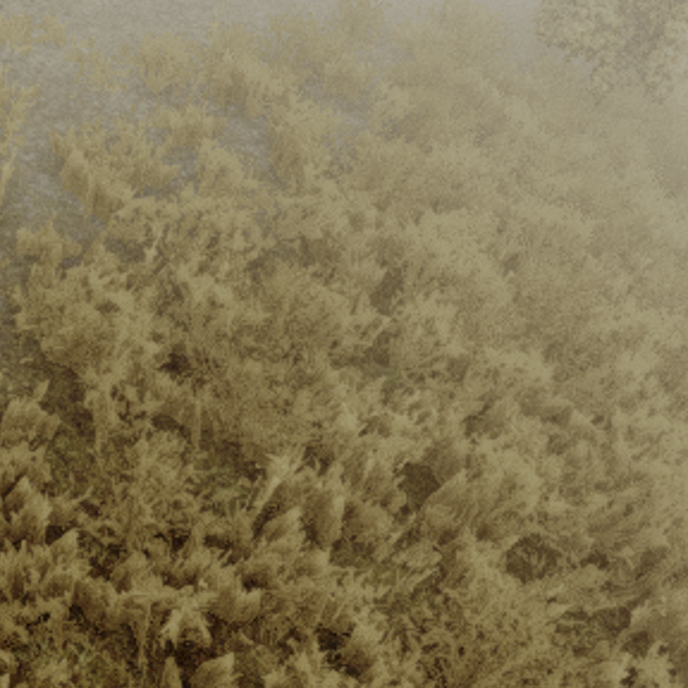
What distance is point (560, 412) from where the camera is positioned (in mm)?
5649

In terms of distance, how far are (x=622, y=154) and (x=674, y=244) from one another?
189 cm

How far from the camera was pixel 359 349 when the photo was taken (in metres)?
5.36

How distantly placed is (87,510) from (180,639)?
838 mm

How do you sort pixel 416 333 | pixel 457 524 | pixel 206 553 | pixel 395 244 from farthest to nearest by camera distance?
pixel 395 244, pixel 416 333, pixel 457 524, pixel 206 553

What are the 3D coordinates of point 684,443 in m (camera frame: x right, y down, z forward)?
(2.17, 0.66, 5.21)

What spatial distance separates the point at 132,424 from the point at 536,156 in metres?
5.28

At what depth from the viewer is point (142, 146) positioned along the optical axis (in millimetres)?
5460

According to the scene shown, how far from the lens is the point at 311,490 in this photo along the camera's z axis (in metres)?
4.12

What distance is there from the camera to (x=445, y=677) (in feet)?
12.8

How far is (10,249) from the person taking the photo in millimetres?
4597

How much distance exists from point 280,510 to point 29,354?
1693mm

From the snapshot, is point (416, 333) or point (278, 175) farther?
point (278, 175)

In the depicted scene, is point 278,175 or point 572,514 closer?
point 572,514

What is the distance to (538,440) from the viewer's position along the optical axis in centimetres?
502

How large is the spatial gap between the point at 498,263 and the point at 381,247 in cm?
109

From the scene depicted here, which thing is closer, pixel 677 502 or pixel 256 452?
pixel 256 452

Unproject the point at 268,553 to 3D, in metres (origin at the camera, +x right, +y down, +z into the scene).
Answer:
(-0.37, 1.01, 3.60)

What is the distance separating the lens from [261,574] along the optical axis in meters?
3.68

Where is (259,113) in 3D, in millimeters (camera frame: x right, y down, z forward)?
(-785, -2013, 6839)

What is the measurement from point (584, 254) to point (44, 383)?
5103mm

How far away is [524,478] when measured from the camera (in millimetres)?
4315

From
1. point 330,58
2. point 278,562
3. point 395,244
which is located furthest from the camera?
point 330,58
